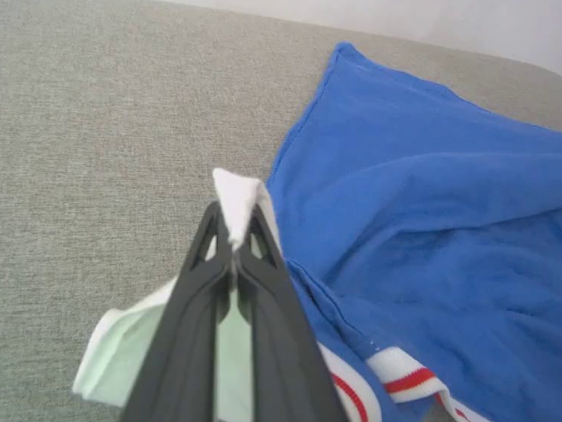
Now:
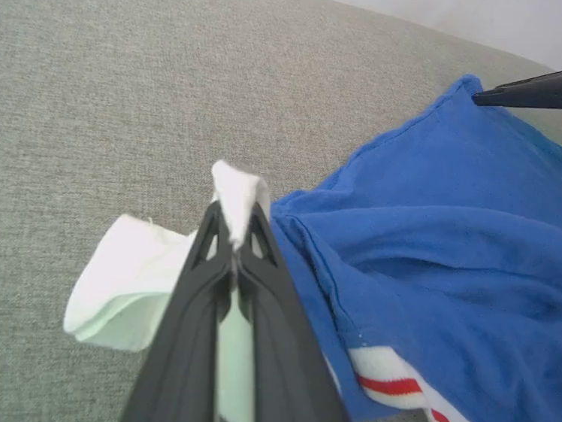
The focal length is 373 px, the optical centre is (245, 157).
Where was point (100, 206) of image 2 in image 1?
[139, 247]
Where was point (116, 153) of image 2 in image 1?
[148, 198]
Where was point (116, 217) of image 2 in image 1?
[153, 256]
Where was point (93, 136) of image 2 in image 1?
[126, 185]
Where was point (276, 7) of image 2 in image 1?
[274, 43]
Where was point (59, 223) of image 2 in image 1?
[106, 266]
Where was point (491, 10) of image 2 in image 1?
[478, 17]
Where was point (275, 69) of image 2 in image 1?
[278, 104]
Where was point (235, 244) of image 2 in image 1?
on the gripper
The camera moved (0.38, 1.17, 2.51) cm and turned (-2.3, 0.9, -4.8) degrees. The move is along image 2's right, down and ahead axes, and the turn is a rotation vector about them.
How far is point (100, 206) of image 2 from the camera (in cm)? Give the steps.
Match in image 1: (139, 247)
Lens distortion: small
Corrected for the turn = (139, 247) rotated by (2.3, -0.9, 4.8) degrees = (127, 222)
Shift in x = 127 − 100 = 27 px
Pixels from centre = 127 − 245 = -118 px
Depth = (focal length × move right − pixels from centre × move ahead) ÷ shift = (373 × 0.38 − (-118) × 2.51) ÷ 27 = (141.74 − (-296.18)) ÷ 27 = 437.92 ÷ 27 = 16.2 cm
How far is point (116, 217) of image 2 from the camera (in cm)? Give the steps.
Match in image 1: (153, 256)
Lens distortion: small
Corrected for the turn = (153, 256) rotated by (2.3, -0.9, 4.8) degrees = (140, 232)
Shift in x = 140 − 116 = 24 px
Pixels from centre = 140 − 245 = -105 px
Depth = (focal length × move right − pixels from centre × move ahead) ÷ shift = (373 × 0.38 − (-105) × 2.51) ÷ 24 = (141.74 − (-263.55)) ÷ 24 = 405.29 ÷ 24 = 16.9 cm
